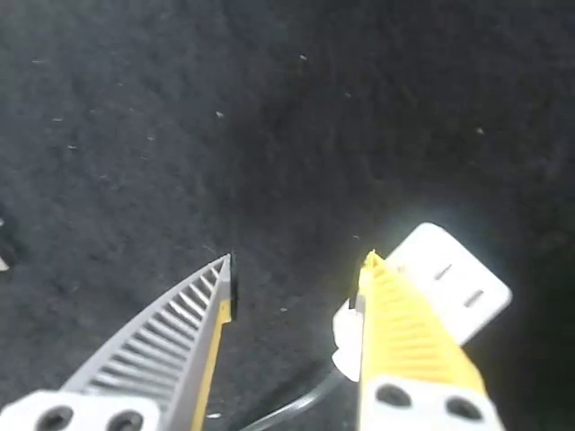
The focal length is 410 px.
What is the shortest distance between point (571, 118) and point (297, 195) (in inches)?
3.62

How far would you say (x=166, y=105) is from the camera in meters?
0.15

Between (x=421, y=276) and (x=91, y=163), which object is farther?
(x=91, y=163)

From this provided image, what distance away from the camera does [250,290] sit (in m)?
0.15

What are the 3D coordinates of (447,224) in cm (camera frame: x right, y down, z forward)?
(5.8, 0.5, 14.0)

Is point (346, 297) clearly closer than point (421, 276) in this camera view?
No

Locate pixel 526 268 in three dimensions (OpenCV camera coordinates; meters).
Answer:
(0.085, 0.020, 0.139)

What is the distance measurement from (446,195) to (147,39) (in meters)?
0.12

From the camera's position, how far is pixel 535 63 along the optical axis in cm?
13.1

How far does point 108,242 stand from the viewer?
15.5 centimetres

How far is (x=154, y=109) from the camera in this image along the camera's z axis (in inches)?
5.77

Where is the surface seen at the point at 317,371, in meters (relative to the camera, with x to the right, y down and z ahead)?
(0.015, 0.060, 0.152)

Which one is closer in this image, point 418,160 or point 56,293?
point 418,160

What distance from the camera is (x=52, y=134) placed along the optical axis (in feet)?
0.50

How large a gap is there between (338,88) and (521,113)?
0.196 feet

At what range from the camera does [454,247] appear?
123 millimetres

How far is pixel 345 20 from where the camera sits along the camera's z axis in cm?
13.6

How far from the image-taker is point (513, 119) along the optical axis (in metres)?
0.13

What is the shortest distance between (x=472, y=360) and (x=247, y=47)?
5.30 inches

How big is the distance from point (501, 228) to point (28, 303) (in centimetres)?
17.7
